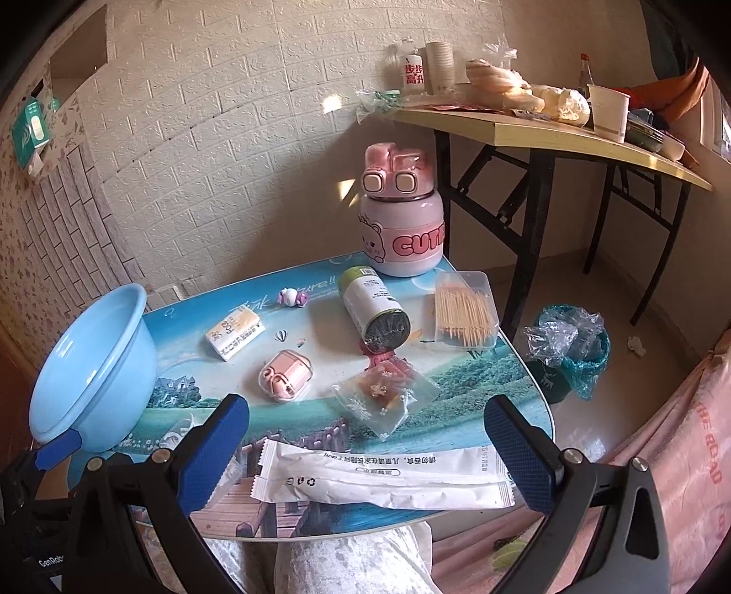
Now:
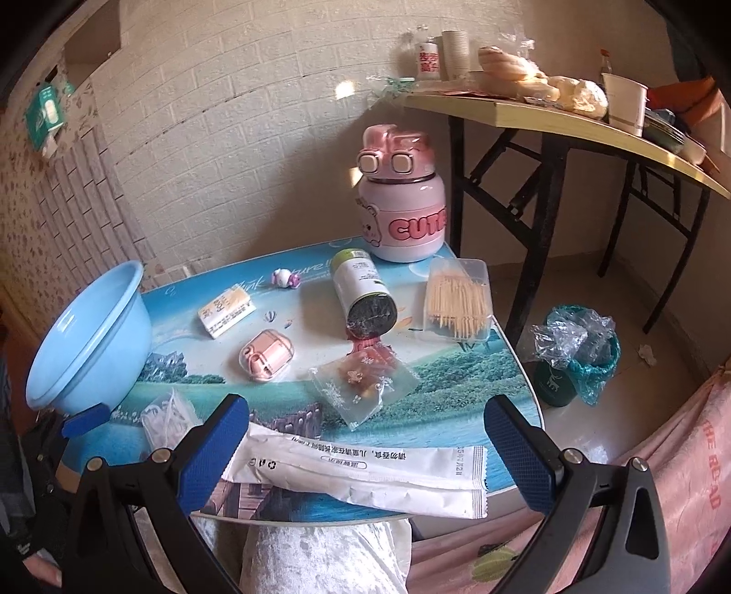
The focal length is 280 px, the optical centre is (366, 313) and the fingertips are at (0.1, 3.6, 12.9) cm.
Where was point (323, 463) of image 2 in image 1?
[359, 474]
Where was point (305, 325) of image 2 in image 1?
[318, 343]
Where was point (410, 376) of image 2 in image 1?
[431, 386]
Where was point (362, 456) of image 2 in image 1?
[395, 463]
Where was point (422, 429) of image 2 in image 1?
[445, 433]
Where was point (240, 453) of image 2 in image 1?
[274, 472]
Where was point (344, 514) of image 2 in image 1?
[384, 520]
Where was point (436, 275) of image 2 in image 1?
[440, 288]
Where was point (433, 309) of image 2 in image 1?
[442, 321]
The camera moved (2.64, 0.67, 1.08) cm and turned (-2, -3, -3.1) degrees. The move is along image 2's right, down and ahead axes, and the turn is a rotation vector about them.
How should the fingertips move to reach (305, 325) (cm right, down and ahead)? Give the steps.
Same point in image 1: (318, 343)
Lens distortion: small
With the camera's turn undone = (318, 343) rotated by (2, 3, 3.1) degrees = (332, 331)
Parallax in x = 332 - 305 = 27 px
Pixels from centre = 332 - 366 = -34 px
Depth = (focal length * move right - pixels from centre * move ahead) / parallax = (280 * 2.64 - (-34) * 1.08) / 27 = (739.2 - (-36.72)) / 27 = 775.92 / 27 = 28.7 cm
Right of the camera = (x - centre x) * depth / focal length = (305 - 366) * 28.7 / 280 = -6.3 cm
Down from the camera = (y - centre y) * depth / focal length = (325 - 313) * 28.7 / 280 = 1.2 cm
Offset = (right, down, depth) - fingertips = (-6.3, 1.2, 28.7) - (0.1, 3.6, 12.9) = (-6.4, -2.4, 15.8) cm
If I closed now, would that point be between the fingertips? no
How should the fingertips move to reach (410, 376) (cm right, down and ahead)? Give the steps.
Same point in image 1: (431, 386)
Lens distortion: small
With the camera's turn undone = (431, 386) rotated by (2, 3, 3.1) degrees = (442, 380)
Parallax in x = 442 - 410 = 32 px
Pixels from centre = 442 - 366 = 76 px
Depth = (focal length * move right - pixels from centre * move ahead) / parallax = (280 * 2.64 - 76 * 1.08) / 32 = (739.2 - 82.08) / 32 = 657.12 / 32 = 20.5 cm
Right of the camera ≈ 3.4 cm
Down from the camera ≈ 4.7 cm
Offset = (right, down, depth) - fingertips = (3.4, 4.7, 20.5) - (0.1, 3.6, 12.9) = (3.3, 1.1, 7.6) cm
If I closed now, would that point be between the fingertips? no
